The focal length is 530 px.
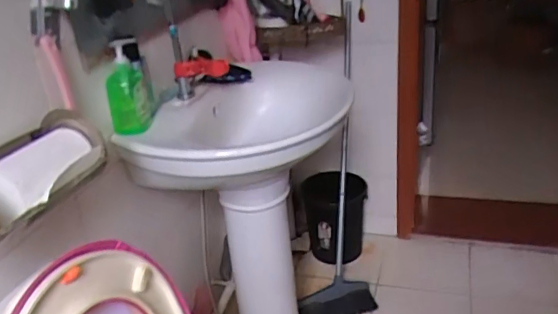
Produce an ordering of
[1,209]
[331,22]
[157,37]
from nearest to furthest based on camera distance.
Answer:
[1,209] → [157,37] → [331,22]

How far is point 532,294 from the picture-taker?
167.0cm

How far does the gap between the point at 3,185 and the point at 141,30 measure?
507 mm

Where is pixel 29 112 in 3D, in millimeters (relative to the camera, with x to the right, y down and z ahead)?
(-381, -68, 803)

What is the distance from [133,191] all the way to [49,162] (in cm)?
53.5

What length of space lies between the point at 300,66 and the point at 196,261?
0.611 meters

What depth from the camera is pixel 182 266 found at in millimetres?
1437

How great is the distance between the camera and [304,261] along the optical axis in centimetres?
187.9

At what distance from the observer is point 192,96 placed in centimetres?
112.6

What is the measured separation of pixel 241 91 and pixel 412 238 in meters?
1.005

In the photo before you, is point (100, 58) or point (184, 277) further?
point (184, 277)

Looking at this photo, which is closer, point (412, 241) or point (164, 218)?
point (164, 218)

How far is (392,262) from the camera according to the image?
1818 millimetres

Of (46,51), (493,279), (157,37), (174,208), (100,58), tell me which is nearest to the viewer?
(46,51)

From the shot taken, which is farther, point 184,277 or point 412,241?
point 412,241

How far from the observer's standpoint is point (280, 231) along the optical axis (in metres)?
1.264

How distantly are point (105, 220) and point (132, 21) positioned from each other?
0.507 m

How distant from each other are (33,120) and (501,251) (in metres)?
1.633

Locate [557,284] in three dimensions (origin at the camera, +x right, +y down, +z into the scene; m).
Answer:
(0.895, 0.411, 1.692)

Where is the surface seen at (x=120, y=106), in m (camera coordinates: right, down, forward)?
(-0.295, -0.094, 0.980)

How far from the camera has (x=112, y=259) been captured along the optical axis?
710 millimetres

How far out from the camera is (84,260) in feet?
2.168

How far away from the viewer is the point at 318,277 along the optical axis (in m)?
1.848
